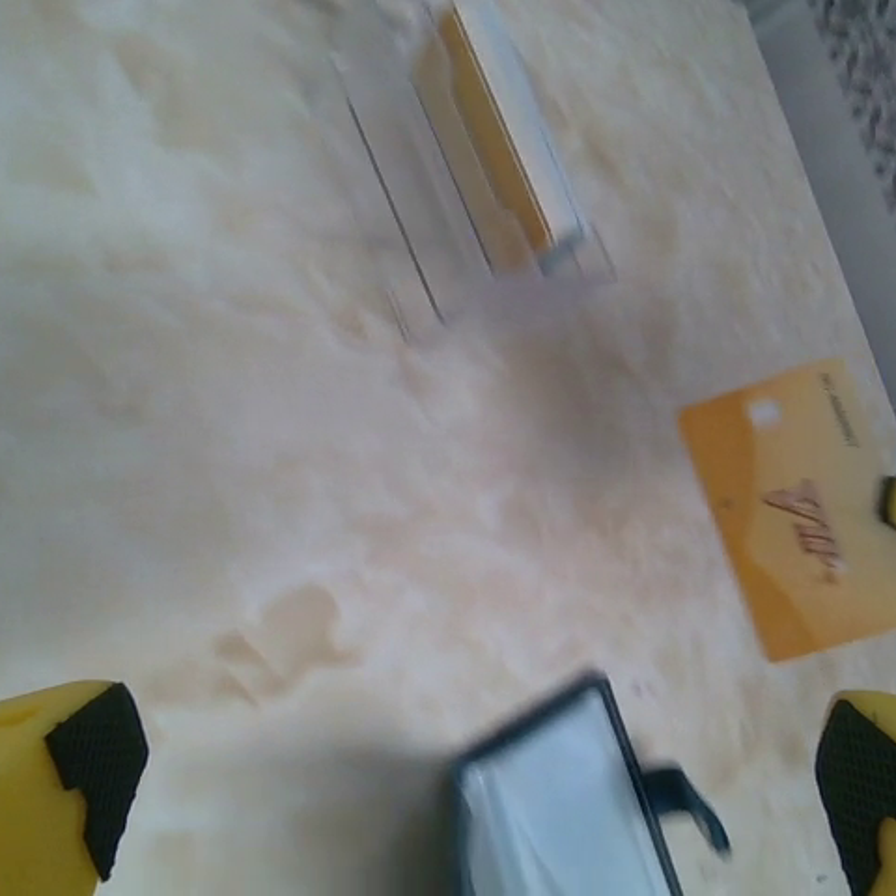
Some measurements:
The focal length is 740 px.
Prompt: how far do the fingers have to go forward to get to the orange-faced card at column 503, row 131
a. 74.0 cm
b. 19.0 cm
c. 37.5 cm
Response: b

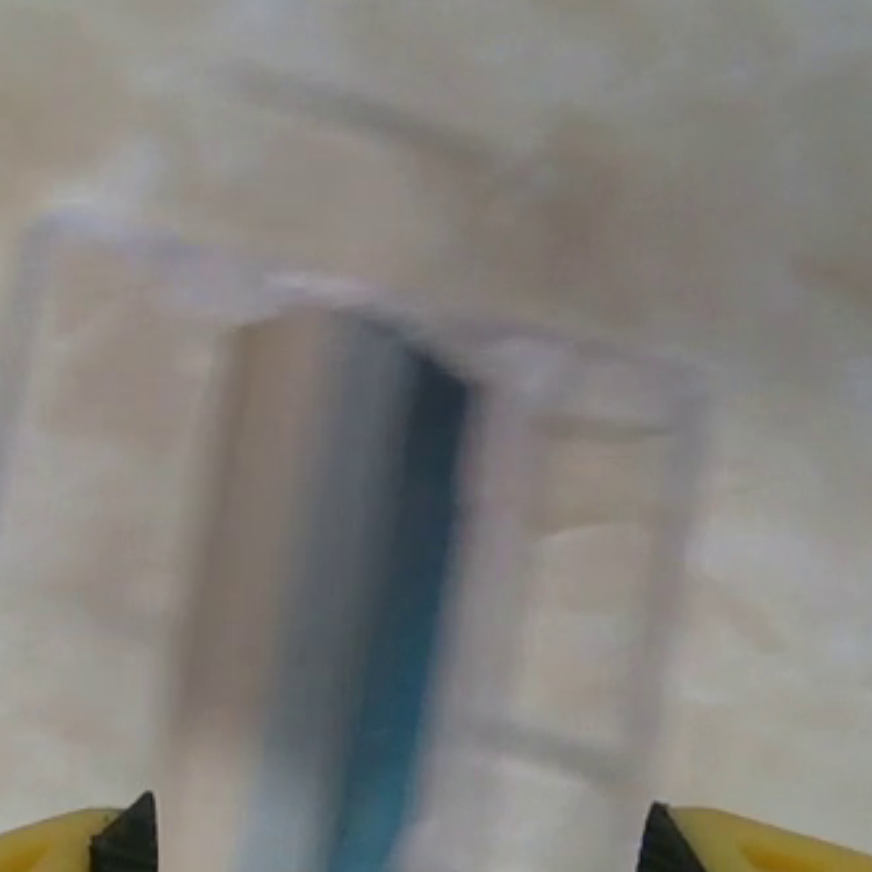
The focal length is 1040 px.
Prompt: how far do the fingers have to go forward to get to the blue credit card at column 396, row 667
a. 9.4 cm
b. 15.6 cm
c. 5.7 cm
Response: a

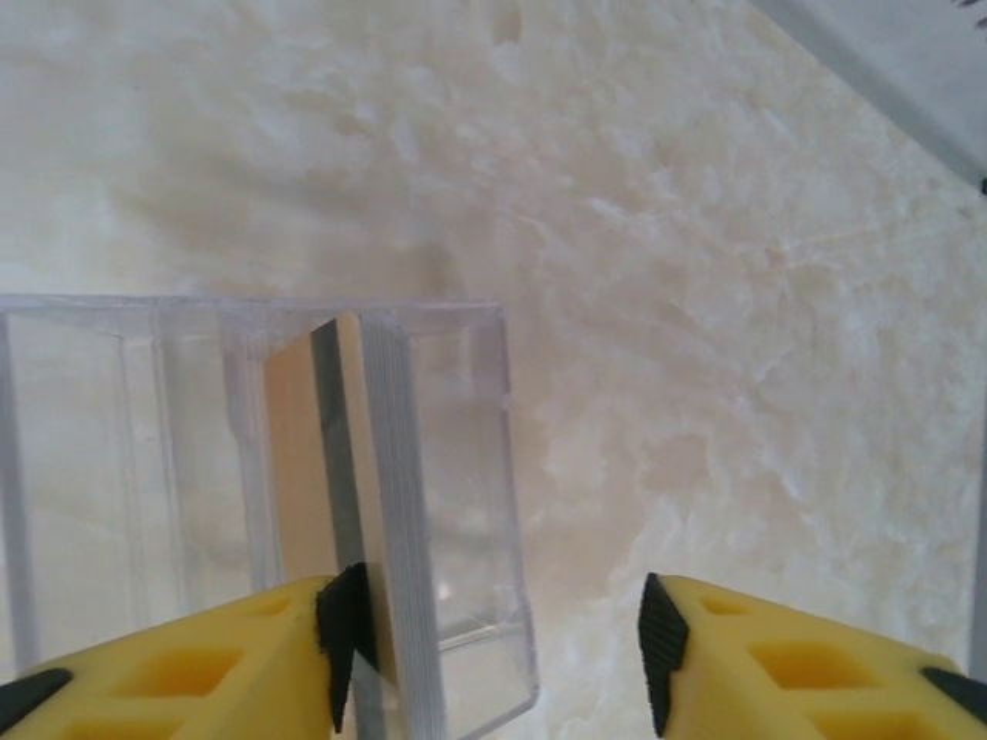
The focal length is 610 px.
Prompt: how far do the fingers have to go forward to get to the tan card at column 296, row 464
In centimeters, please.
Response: 2.8 cm.

